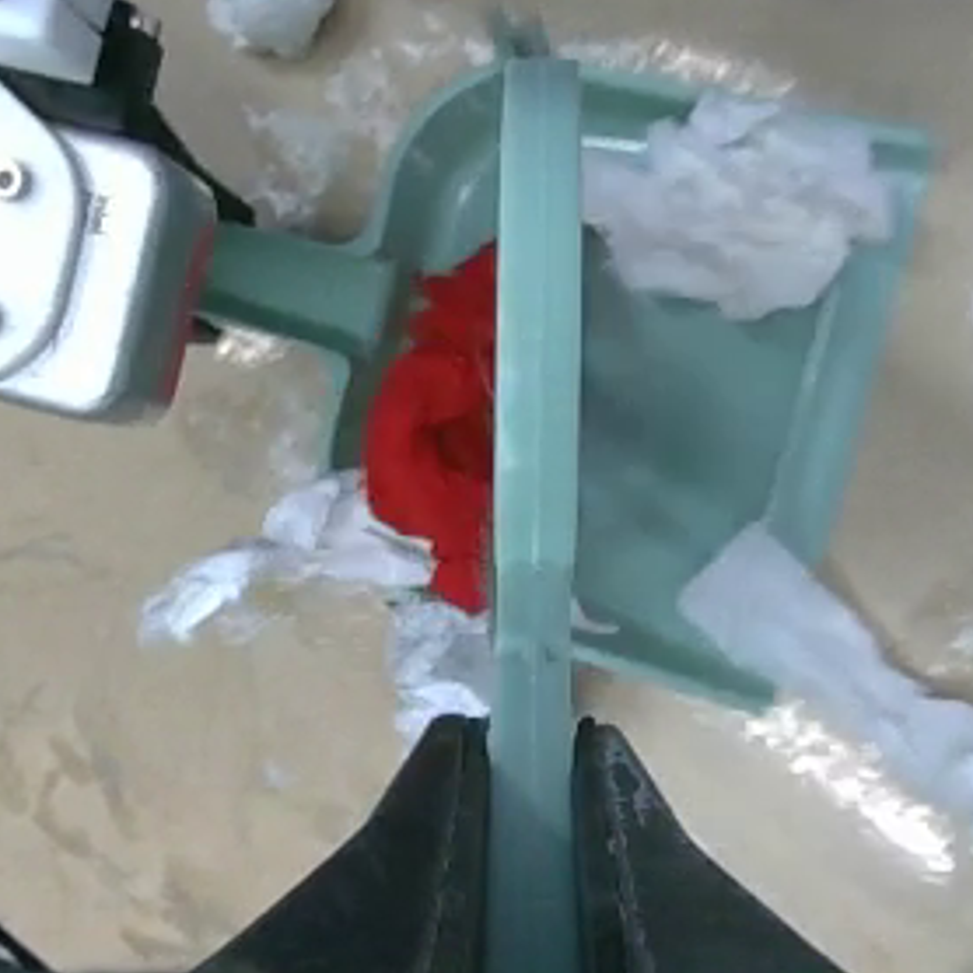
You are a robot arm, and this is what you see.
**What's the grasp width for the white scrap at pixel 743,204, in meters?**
0.067m

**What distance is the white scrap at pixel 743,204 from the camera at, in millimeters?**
324mm

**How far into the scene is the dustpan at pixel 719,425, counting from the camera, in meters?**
0.347m

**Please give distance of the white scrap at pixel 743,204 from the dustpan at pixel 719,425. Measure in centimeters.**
5.5cm

